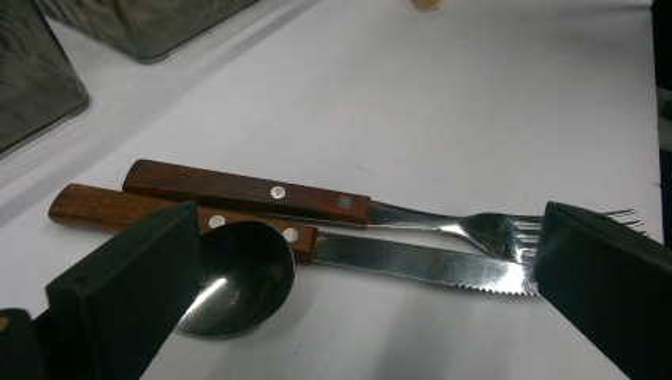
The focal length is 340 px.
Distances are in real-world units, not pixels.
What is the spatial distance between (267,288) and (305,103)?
10.7cm

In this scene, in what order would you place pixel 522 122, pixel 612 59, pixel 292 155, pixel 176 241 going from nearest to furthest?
pixel 176 241 → pixel 292 155 → pixel 522 122 → pixel 612 59

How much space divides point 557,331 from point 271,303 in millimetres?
103

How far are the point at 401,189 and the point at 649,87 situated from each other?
0.661ft

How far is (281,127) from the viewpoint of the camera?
0.563ft

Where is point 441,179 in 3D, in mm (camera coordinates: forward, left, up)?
(161, -50, 4)

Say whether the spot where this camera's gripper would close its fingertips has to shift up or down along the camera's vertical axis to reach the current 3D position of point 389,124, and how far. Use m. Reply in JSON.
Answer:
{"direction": "up", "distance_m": 0.041}

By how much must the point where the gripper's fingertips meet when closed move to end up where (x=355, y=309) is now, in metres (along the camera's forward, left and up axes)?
(0.009, 0.003, -0.036)

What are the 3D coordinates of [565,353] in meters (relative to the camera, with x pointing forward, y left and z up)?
(0.119, -0.081, -0.058)

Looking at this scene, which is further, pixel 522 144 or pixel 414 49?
pixel 414 49

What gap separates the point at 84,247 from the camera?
12.6 cm

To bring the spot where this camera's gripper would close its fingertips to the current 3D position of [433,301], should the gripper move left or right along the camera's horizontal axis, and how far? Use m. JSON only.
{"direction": "right", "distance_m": 0.026}

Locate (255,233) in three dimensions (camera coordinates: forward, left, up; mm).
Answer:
(116, 26, -15)

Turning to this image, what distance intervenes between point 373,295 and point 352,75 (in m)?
0.132

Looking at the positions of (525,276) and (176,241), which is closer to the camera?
(176,241)

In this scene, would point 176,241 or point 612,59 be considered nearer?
point 176,241

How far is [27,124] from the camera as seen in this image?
0.485ft

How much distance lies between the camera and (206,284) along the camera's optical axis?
0.112 m

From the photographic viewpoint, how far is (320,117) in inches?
7.02

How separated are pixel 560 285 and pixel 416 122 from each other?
0.125m

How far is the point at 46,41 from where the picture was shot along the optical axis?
141mm

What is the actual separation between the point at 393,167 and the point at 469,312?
0.071 metres

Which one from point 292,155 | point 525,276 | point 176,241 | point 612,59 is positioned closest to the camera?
point 176,241

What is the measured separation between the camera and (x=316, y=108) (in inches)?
7.19

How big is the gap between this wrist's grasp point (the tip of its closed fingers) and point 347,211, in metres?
0.023

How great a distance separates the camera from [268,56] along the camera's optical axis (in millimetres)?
207

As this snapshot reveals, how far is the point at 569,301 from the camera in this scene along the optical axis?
6.9 cm
